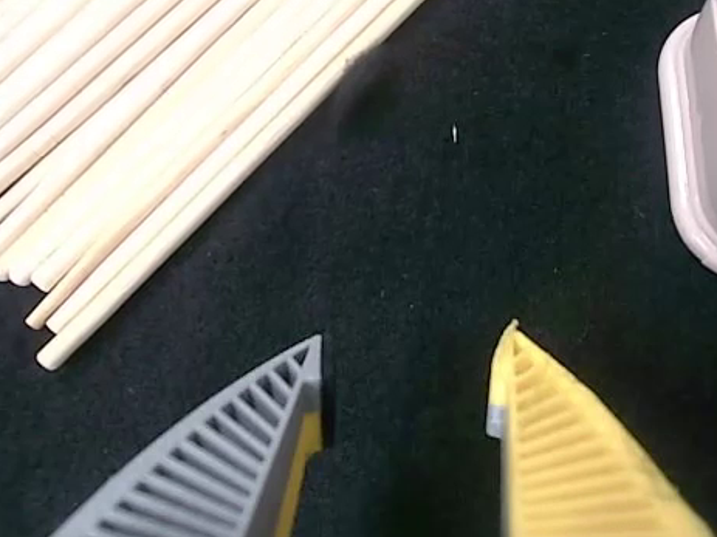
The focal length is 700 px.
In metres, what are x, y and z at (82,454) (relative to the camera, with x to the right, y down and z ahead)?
(-0.062, 0.042, 0.160)

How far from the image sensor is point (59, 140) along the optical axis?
0.184 m

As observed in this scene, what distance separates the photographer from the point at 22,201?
0.589 feet

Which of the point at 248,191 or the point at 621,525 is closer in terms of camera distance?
the point at 621,525

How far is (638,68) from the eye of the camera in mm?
176

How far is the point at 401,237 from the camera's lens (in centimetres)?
16.8

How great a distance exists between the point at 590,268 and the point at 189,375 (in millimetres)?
96

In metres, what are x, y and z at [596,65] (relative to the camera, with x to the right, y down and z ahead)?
(0.061, -0.051, 0.177)

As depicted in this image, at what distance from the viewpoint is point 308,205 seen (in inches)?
6.82

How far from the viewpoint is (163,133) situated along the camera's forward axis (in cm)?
18.1

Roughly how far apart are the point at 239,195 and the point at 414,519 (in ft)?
0.283

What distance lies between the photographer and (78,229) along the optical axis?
175mm

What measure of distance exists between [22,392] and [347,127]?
0.330 ft

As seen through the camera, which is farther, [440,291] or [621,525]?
[440,291]

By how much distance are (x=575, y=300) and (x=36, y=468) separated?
0.418 ft

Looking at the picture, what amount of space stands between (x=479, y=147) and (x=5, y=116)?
0.125 meters

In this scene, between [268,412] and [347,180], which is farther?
[347,180]

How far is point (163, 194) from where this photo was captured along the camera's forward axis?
176mm

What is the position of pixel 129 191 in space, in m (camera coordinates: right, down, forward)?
(-0.058, -0.020, 0.177)

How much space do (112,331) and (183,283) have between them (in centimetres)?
2.0

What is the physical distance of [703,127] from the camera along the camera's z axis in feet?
0.512
